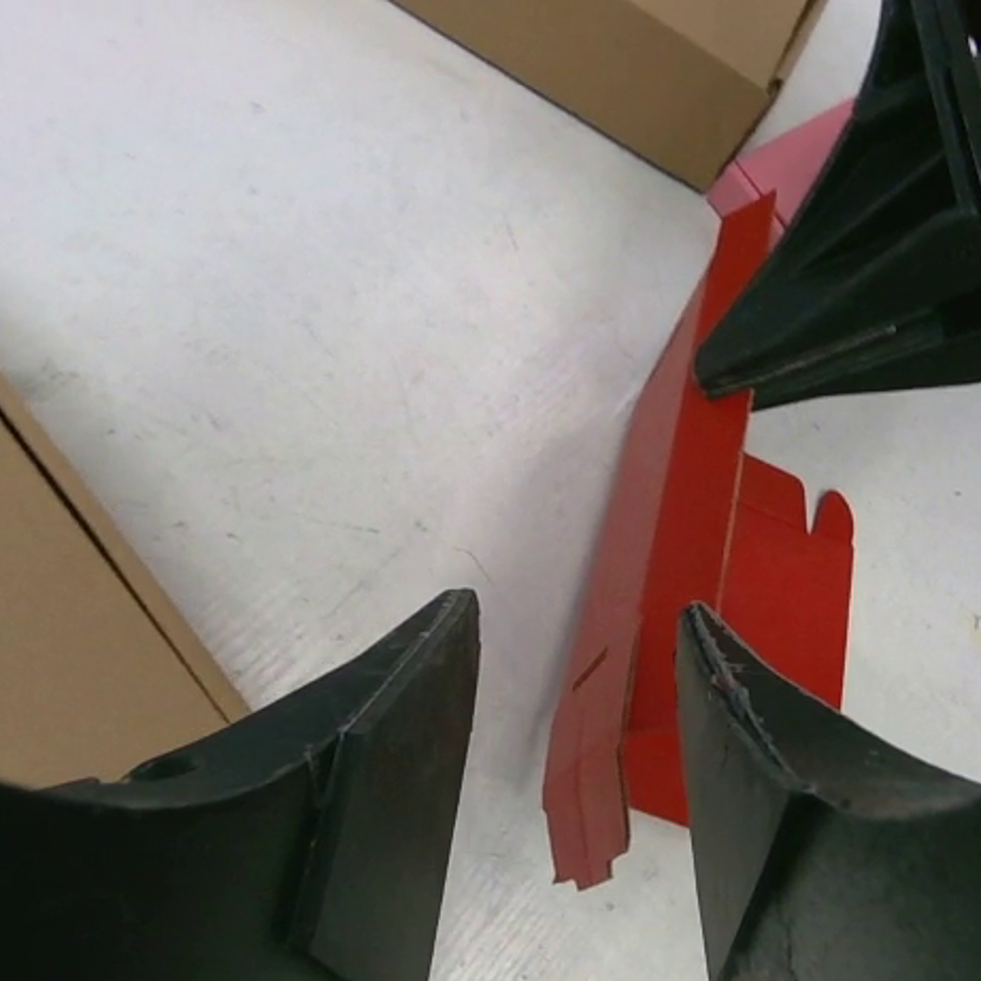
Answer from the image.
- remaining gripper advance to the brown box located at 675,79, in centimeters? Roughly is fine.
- 29 cm
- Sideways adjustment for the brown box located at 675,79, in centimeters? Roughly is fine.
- 3 cm to the right
